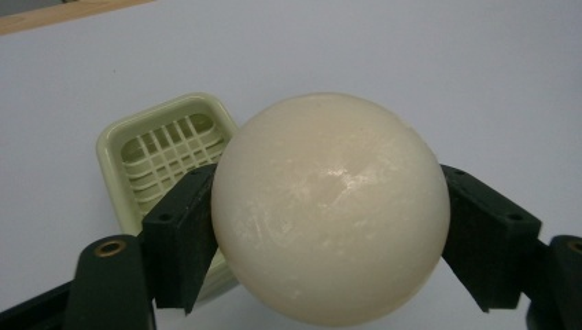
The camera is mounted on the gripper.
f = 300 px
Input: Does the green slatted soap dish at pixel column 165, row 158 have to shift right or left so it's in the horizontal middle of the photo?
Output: right
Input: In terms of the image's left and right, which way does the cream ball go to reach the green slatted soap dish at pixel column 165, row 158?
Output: left
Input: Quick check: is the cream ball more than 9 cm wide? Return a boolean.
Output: false
